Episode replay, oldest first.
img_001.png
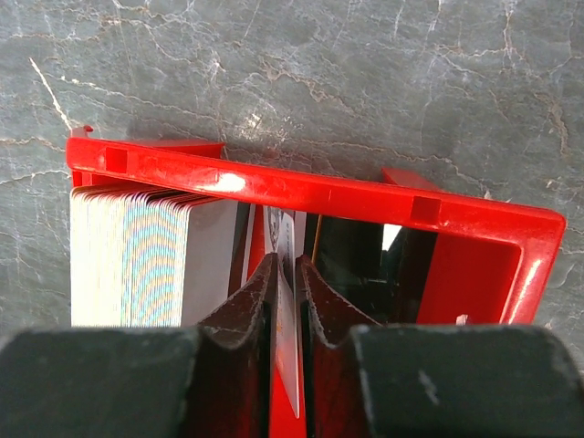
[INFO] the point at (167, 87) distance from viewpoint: 7.0 inches
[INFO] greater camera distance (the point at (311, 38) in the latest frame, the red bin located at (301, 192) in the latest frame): the point at (311, 38) in the latest frame
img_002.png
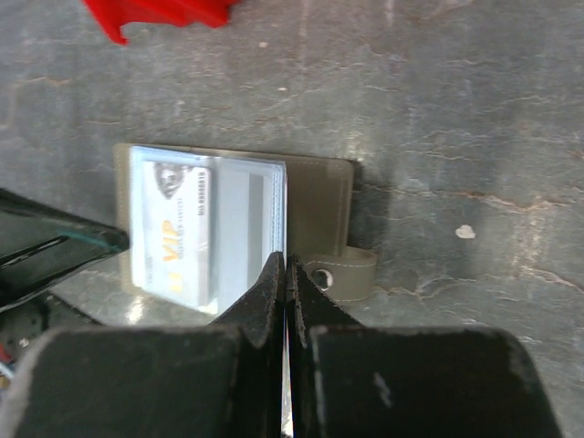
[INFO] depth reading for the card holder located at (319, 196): 7.2 inches
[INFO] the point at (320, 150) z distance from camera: 7.1 inches
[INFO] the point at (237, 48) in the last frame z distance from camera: 7.7 inches
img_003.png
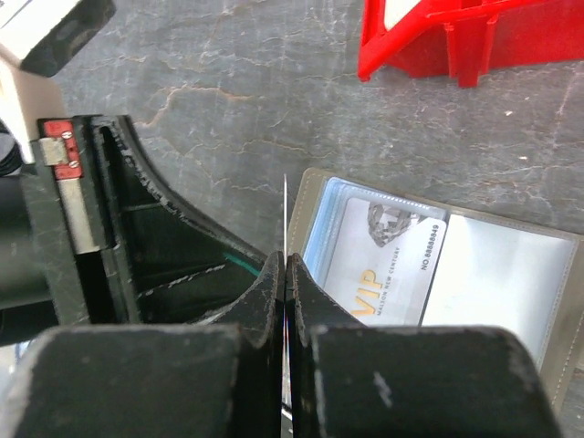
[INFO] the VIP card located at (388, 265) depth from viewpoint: 8.5 inches
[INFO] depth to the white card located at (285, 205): 9.7 inches
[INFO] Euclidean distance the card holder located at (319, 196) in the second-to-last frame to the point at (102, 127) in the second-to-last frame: 6.9 inches
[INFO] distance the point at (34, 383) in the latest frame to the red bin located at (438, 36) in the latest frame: 7.0 inches
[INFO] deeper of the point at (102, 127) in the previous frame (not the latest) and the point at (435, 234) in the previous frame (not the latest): the point at (102, 127) in the previous frame (not the latest)
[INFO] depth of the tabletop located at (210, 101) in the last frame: 11.1 inches
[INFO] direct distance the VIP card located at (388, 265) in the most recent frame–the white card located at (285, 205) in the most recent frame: 3.1 inches
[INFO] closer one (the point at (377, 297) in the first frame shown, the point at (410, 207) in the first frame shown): the point at (410, 207) in the first frame shown
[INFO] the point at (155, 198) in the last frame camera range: 6.1 inches
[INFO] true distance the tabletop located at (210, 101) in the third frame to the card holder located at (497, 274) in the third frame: 9.1 inches
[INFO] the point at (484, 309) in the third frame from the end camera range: 4.1 inches
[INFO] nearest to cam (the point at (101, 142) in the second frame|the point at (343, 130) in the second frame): the point at (343, 130) in the second frame
